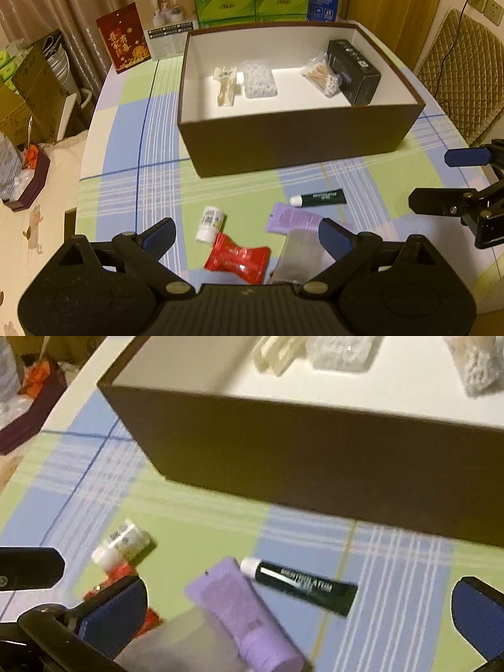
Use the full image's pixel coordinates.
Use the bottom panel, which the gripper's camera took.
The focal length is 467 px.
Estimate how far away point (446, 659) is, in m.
0.261
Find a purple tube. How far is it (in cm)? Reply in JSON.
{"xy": [249, 620], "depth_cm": 28.5}
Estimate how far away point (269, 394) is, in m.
0.453
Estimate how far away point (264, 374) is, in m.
0.475
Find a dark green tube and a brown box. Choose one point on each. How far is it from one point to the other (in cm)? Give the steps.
Dark green tube: at (301, 583), depth ≈ 30.8 cm
Brown box: at (363, 473), depth ≈ 28.7 cm
Difference across the image ≈ 8.4 cm
Depth difference = 30.8 - 28.7 = 2.1 cm
Straight-line distance = √(difference across the image² + depth difference²) = √(8.4² + 2.1²) = 8.7 cm
